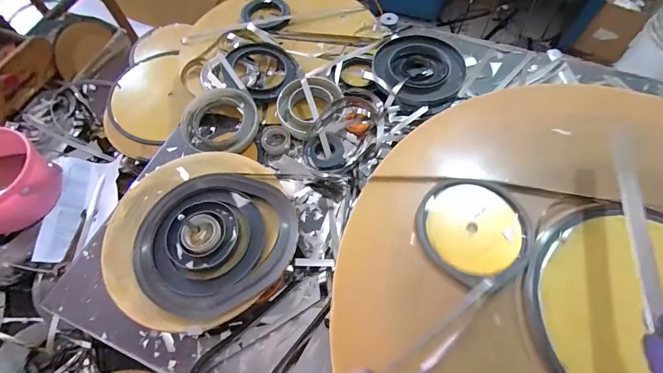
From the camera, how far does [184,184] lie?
0.564m

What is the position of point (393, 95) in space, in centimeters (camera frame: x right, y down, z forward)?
(12.4, -18.1, 68.3)

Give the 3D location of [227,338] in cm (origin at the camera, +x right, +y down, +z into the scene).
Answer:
(-15.4, 22.5, 51.1)

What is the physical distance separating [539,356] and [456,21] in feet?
6.490

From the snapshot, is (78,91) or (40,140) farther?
(78,91)

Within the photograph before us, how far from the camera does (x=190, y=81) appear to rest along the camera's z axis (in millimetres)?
764

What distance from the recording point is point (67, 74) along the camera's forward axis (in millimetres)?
1010

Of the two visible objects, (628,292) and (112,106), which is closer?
(628,292)

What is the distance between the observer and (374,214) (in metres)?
0.530

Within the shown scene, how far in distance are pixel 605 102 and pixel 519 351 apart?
0.462m

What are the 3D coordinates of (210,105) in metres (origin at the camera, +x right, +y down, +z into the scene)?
(-0.241, -0.162, 0.687)

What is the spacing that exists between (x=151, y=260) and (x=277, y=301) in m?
0.196

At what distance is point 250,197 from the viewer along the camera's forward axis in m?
0.567

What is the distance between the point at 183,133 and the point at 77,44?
0.666 m

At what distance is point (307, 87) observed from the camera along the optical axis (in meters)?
0.693

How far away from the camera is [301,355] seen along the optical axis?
0.496 metres

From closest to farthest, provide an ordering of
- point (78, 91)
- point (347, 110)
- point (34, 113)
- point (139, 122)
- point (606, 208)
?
point (606, 208), point (347, 110), point (139, 122), point (34, 113), point (78, 91)

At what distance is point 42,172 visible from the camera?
0.764 m

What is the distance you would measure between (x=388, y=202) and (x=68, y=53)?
1.062 metres

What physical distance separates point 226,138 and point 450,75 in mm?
473

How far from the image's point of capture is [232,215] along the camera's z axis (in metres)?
0.543

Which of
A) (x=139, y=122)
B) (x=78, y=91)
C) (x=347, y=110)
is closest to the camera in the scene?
(x=347, y=110)

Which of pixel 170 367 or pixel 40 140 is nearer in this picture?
pixel 170 367
